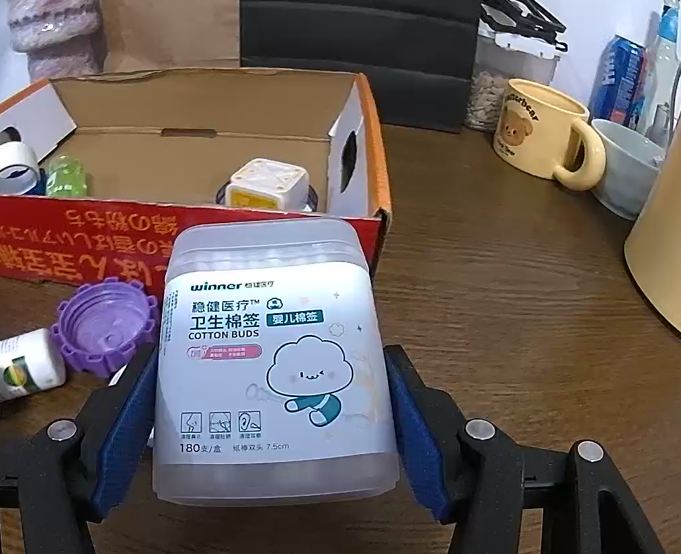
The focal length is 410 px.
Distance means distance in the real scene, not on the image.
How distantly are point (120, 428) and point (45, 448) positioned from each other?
0.057ft

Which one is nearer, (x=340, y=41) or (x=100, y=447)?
(x=100, y=447)

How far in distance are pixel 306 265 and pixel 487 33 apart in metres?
0.383

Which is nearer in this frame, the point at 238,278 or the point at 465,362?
the point at 238,278

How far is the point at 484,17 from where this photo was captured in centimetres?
34.1

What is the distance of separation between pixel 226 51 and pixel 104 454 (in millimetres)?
459

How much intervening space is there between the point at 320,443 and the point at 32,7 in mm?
545

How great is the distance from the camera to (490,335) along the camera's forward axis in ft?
0.712

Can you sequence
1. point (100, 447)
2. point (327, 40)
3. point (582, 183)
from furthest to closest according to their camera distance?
point (327, 40) > point (582, 183) > point (100, 447)

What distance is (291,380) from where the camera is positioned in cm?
9.6

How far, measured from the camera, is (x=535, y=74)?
0.383m

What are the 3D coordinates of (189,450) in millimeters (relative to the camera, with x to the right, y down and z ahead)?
(-33, 41, 83)

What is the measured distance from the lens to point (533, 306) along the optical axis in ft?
0.777

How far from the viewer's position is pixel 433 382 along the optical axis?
0.192 m

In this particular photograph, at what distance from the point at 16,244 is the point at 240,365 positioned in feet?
0.574

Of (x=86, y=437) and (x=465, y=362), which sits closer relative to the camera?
(x=86, y=437)

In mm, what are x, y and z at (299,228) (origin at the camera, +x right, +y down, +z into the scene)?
(-13, -15, 125)

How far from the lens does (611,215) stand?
34.0 centimetres

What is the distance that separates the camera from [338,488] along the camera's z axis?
0.085 metres

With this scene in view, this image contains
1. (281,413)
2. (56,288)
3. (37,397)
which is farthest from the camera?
(56,288)

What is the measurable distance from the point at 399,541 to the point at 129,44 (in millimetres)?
562

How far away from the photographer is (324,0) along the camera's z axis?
341mm

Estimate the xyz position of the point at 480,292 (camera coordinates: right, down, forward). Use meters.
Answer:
(0.087, 0.010, 0.242)
